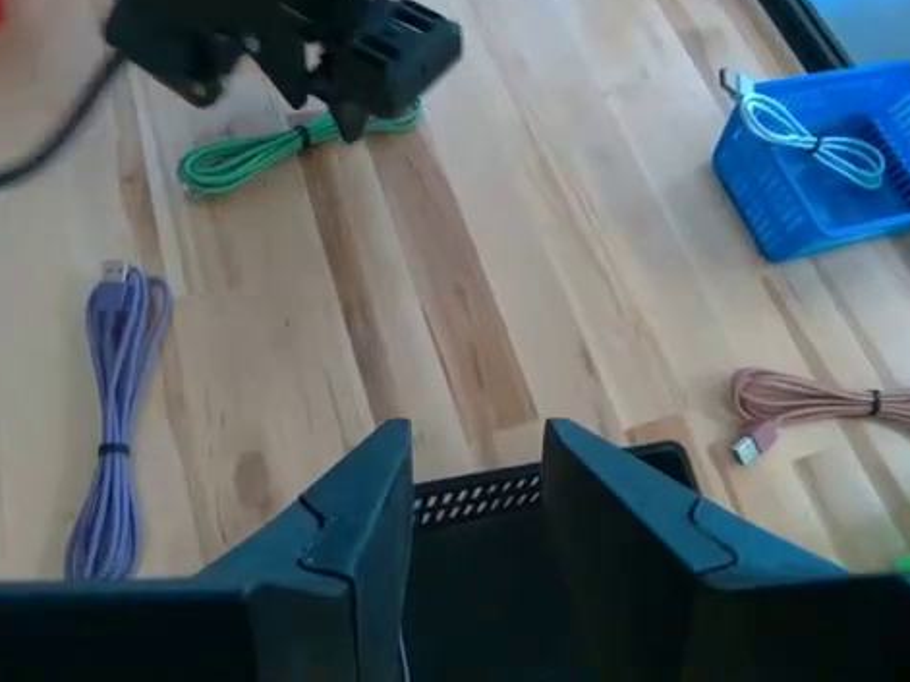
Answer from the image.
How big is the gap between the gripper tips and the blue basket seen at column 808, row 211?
13.5 in away.
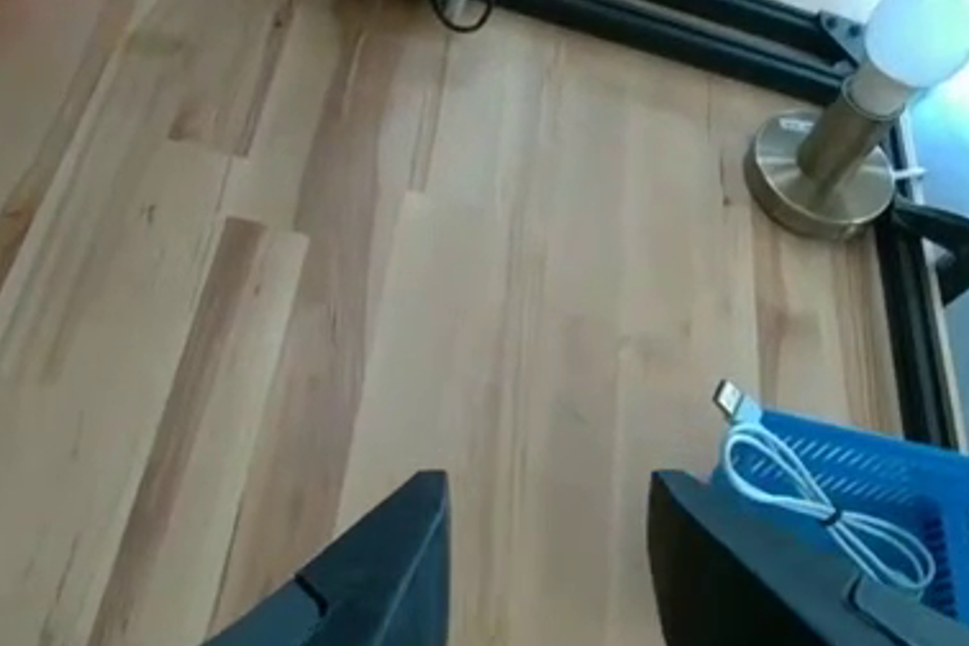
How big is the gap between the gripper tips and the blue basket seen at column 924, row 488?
16.0 in away.
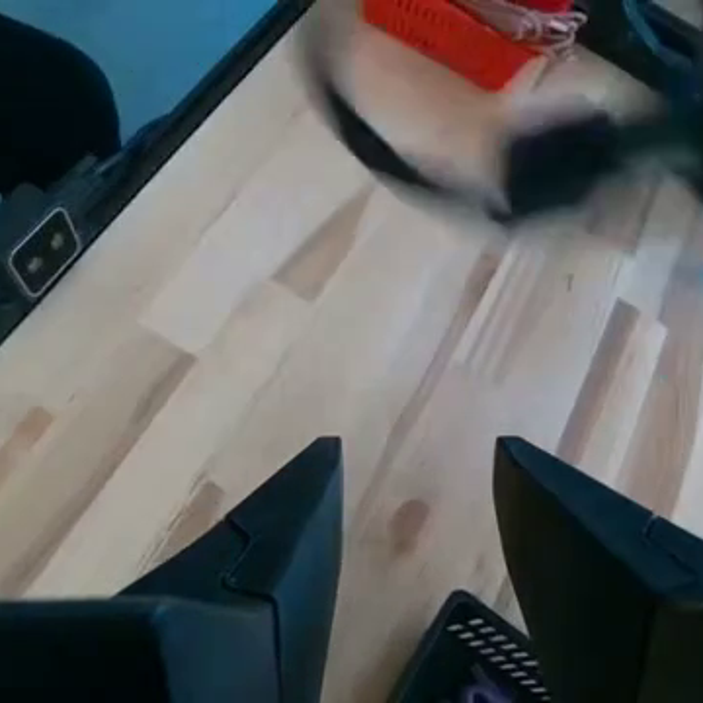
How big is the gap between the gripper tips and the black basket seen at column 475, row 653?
10.7 in away.
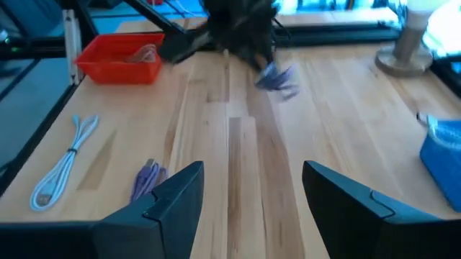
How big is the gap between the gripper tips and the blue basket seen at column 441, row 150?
12.2 in away.
